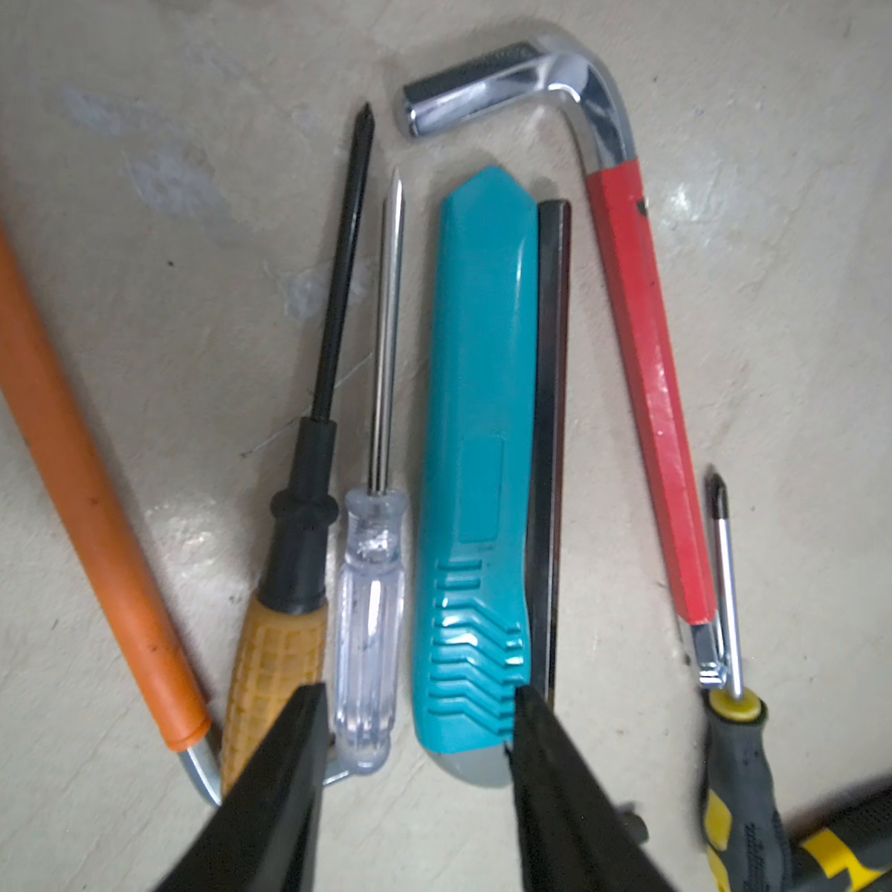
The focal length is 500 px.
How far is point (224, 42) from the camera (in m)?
0.103
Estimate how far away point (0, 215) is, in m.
0.102
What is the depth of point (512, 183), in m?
0.114
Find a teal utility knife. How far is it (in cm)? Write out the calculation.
Position in the image: (470, 608)
Edges: (468, 781), (486, 168)
Apparent size = sqrt((486 - 468)^2 + (781 - 168)^2) = 613 px
Actual size ≈ 15.3 cm
Distance = focal length * actual size / apparent size = 500 * 15.3 / 613 = 12.5 cm
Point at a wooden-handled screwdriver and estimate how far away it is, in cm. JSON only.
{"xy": [288, 618], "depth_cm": 11.7}
